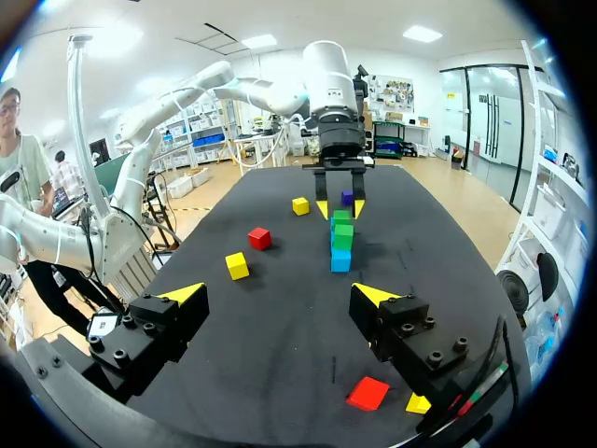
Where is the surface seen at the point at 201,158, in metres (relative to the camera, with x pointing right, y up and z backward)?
(-2.079, 1.451, -4.416)

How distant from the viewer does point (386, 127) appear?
357.3 centimetres

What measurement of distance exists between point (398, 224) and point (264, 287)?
0.32 meters

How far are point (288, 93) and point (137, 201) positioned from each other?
0.60m

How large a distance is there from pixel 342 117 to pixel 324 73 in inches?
3.98

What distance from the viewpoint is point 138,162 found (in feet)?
1.85

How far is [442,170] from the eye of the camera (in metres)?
2.78

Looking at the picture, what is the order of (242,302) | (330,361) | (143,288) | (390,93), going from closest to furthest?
(330,361) < (242,302) < (143,288) < (390,93)

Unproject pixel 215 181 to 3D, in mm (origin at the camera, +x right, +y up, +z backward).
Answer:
(-1208, 609, -3216)

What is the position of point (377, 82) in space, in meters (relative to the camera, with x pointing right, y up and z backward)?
(2.052, 2.994, -3.284)

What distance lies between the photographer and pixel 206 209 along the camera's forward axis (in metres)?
2.32

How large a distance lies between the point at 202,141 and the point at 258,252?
181.64 inches

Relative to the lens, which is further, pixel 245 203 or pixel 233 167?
pixel 233 167

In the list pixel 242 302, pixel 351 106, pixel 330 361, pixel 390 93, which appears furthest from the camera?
pixel 390 93

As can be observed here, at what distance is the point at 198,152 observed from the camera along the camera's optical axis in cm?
435.7

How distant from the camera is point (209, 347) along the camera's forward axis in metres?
0.20

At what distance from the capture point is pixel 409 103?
3319mm

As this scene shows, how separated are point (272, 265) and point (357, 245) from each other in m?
0.16

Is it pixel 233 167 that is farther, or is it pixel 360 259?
pixel 233 167

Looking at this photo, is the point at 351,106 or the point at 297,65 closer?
the point at 351,106

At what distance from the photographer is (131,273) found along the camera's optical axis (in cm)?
49.3

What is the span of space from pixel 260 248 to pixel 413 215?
1.239 feet

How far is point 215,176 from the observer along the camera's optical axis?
135.92 inches
